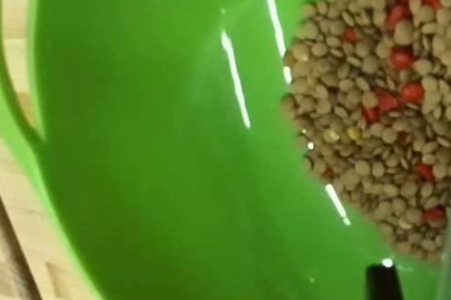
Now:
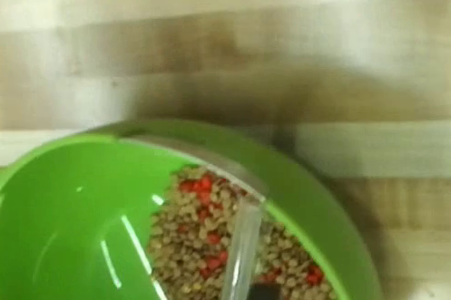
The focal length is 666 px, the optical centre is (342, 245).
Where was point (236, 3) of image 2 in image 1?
out of view
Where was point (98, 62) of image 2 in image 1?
out of view
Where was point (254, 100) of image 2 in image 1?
out of view
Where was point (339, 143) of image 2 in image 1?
out of view
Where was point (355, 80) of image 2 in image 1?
out of view
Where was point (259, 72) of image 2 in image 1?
out of view
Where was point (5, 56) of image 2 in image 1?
out of view
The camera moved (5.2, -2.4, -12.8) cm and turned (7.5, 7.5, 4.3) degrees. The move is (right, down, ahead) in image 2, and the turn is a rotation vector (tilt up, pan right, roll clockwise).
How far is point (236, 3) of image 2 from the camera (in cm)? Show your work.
Match in image 1: out of view, so can't triangulate
Depth ≈ 30.0 cm
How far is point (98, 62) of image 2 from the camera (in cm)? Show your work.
Match in image 1: out of view, so can't triangulate
Depth ≈ 33.7 cm
